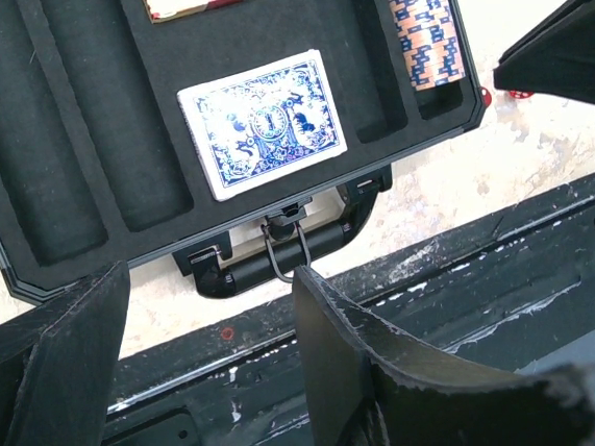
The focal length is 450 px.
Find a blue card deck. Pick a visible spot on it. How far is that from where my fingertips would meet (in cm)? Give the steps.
Where the fingertips would meet: pixel (210, 272), depth ~ 14.8 cm
Blue card deck: pixel (258, 115), depth ~ 26.6 cm
Forward = object depth - fingertip depth = 26.6 - 14.8 = 11.8 cm
Right of the fingertips ~ 2.2 cm
Down from the fingertips ~ -7.3 cm
Total distance = sqrt(forward**2 + right**2 + down**2) = sqrt(11.8**2 + 2.2**2 + (-7.3)**2) = 14.0 cm
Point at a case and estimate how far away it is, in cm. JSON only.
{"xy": [53, 71], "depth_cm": 24.0}
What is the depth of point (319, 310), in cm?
10.5
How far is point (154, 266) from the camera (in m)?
0.315
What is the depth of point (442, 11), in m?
0.289
